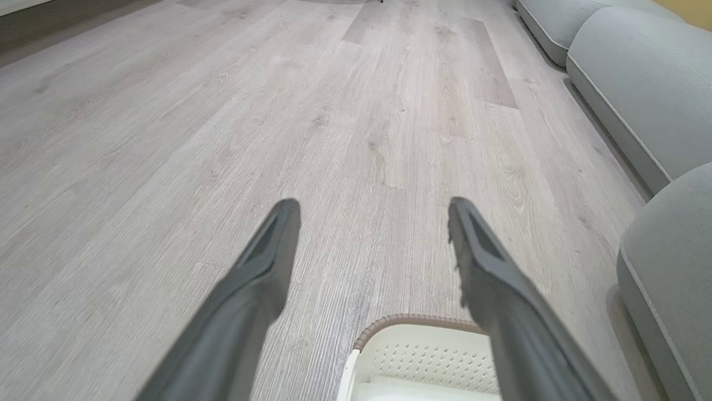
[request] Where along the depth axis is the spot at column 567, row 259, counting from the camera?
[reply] The camera is 31.3in from the spot at column 567, row 259.
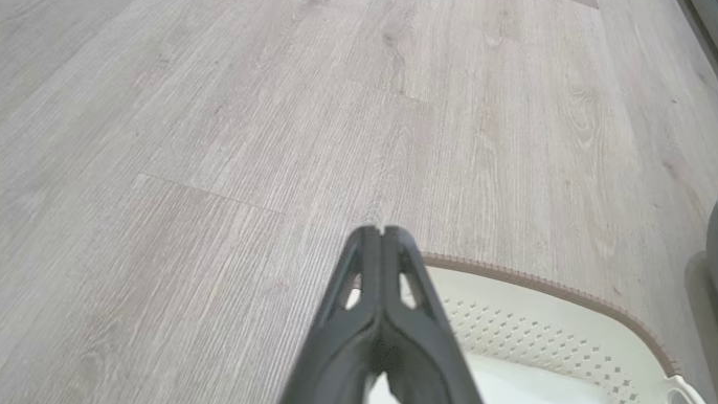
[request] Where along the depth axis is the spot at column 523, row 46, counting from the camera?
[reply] The camera is 41.3in from the spot at column 523, row 46.
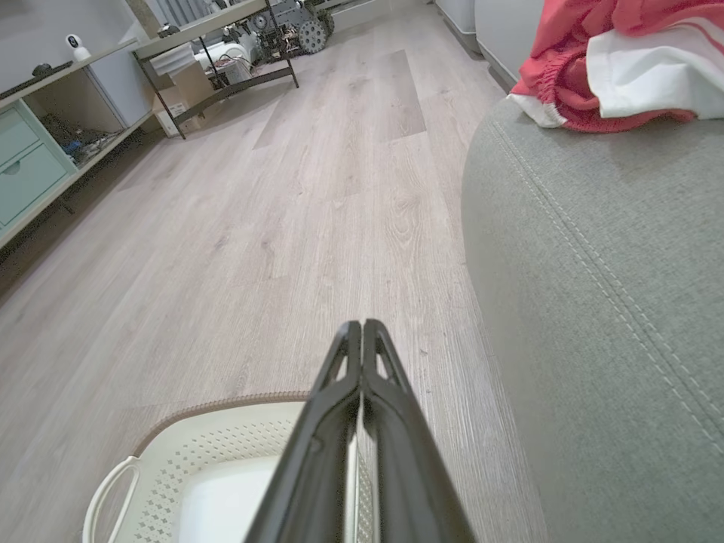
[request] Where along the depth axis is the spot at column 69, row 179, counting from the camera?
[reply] The camera is 61.8in from the spot at column 69, row 179.
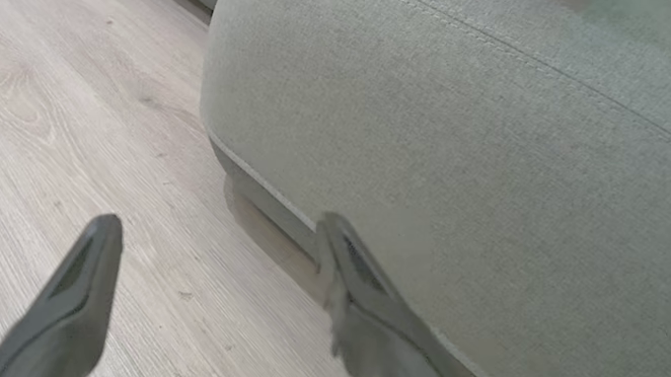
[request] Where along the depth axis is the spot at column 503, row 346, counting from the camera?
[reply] The camera is 15.7in from the spot at column 503, row 346.
